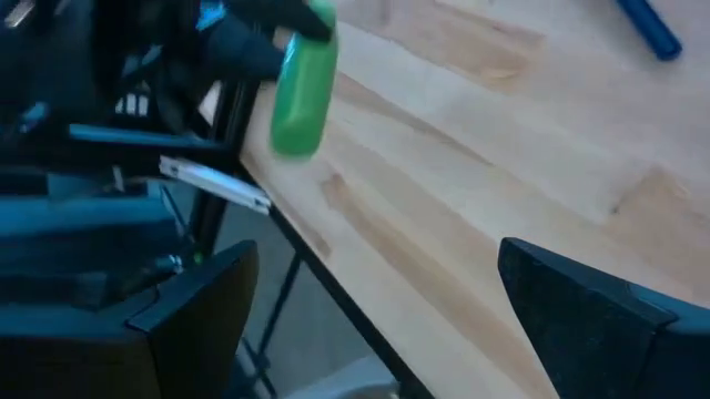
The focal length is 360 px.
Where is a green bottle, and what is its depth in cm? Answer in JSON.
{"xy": [306, 78], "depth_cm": 17.9}
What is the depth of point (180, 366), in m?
0.07
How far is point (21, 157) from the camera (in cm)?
37.9
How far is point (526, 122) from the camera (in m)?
0.24
